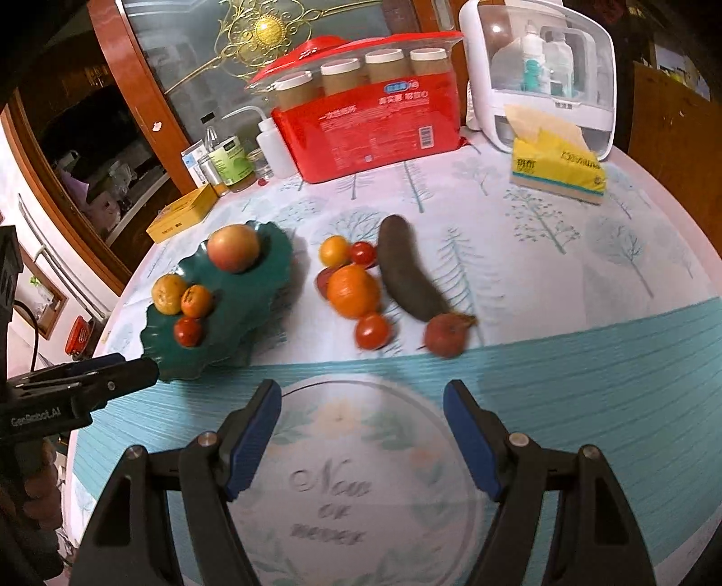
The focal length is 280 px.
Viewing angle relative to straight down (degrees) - 42°
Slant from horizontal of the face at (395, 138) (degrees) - 81°
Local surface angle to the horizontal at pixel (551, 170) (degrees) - 86°
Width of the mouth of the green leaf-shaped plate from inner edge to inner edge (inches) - 8.8 in
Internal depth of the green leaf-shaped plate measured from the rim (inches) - 0.7 in
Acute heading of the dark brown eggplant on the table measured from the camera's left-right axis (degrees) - 80°
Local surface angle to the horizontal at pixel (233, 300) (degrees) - 2°
